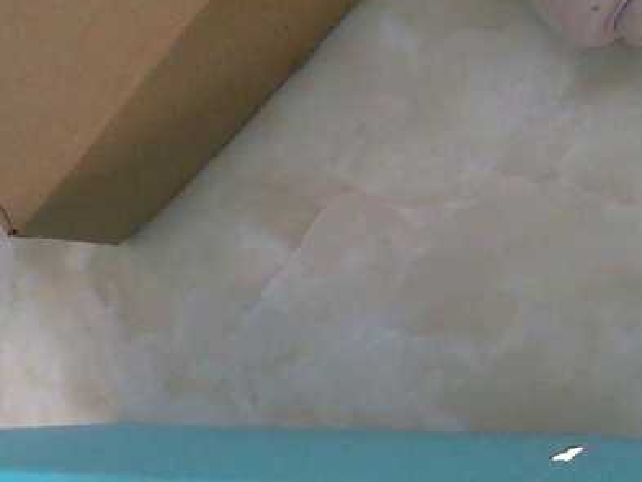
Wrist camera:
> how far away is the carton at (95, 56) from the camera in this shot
About 208 mm
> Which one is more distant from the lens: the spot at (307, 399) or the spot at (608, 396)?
The spot at (307, 399)
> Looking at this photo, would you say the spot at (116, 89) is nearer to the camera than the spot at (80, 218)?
Yep
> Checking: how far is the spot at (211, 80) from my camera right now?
About 220 mm
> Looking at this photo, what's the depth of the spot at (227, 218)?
About 248 mm
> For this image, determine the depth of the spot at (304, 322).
About 233 mm
